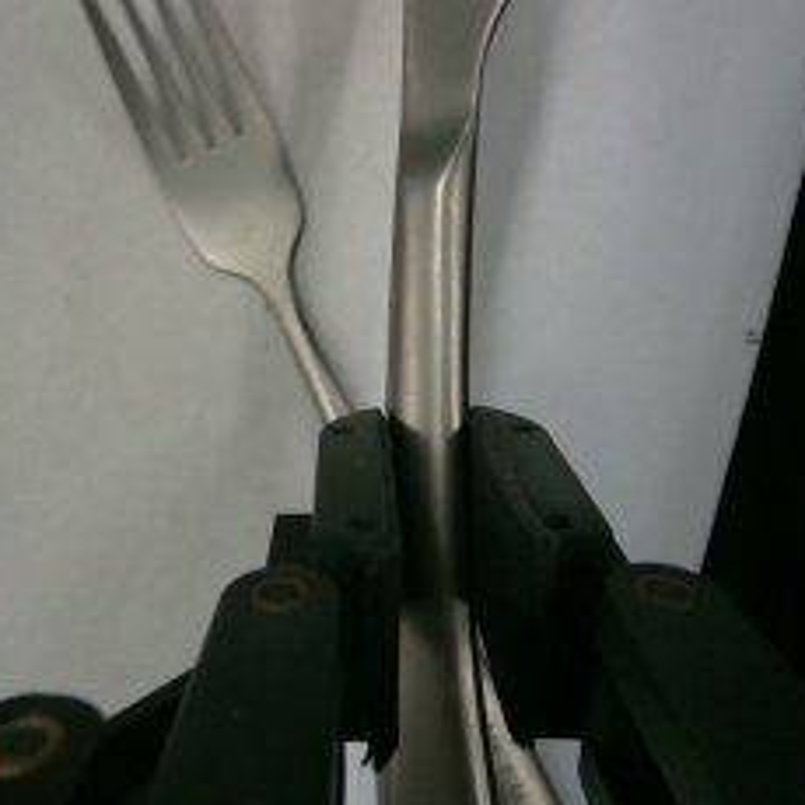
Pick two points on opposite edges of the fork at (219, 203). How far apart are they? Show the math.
True span ~ 2.4 cm
Opposite edges: (178, 223), (289, 172)
Span in pixels = sqrt((289 - 178)**2 + (223 - 172)**2) = 122 px
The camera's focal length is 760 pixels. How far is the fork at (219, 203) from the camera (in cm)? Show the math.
Distance = focal length * true span / span in pixels = 760 * 2.4 / 122 = 15.0 cm
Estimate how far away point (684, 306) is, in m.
0.15
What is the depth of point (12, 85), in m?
0.15
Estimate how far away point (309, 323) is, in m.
0.15
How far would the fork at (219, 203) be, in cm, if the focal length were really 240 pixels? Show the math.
Distance = focal length * true span / span in pixels = 240 * 2.4 / 122 = 4.7 cm
